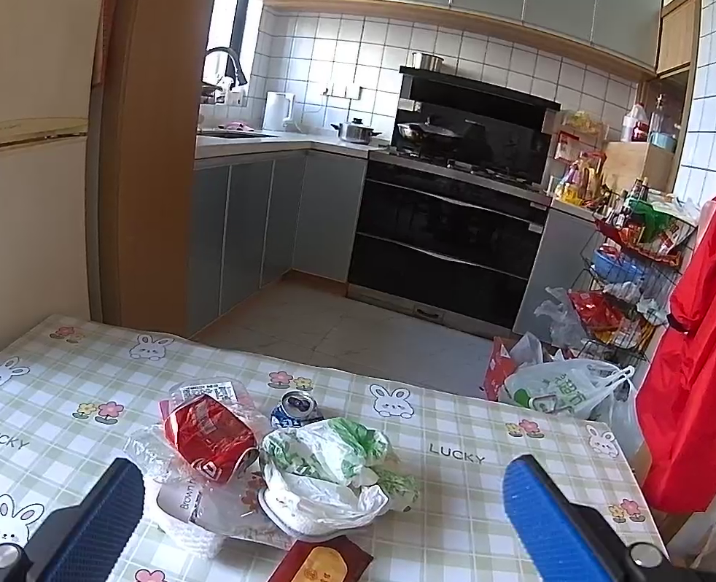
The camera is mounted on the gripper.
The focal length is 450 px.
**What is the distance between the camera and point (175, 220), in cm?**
Close to 118.0 centimetres.

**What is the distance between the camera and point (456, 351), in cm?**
Close to 213.0 centimetres.

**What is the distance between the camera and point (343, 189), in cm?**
Close to 227.6 centimetres.

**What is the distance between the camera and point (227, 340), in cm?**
Close to 177.5 centimetres.

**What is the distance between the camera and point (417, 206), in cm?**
Close to 221.2 centimetres.

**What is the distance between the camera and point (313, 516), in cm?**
Close to 41.9 centimetres.

